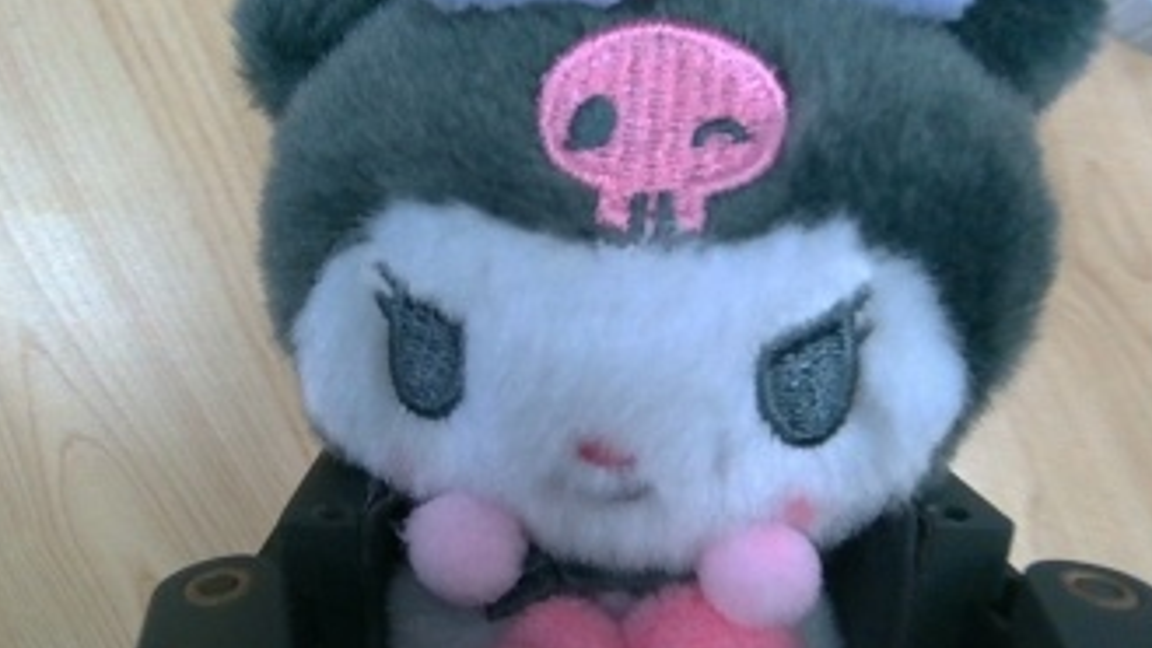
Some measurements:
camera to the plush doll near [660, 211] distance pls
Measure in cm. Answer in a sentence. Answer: I'd estimate 6.3cm.
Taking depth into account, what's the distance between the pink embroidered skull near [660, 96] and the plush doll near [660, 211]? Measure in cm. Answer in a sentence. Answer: The distance is about 0.9cm.
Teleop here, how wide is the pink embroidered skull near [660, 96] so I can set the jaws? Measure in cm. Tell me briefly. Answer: Something like 1.6cm.
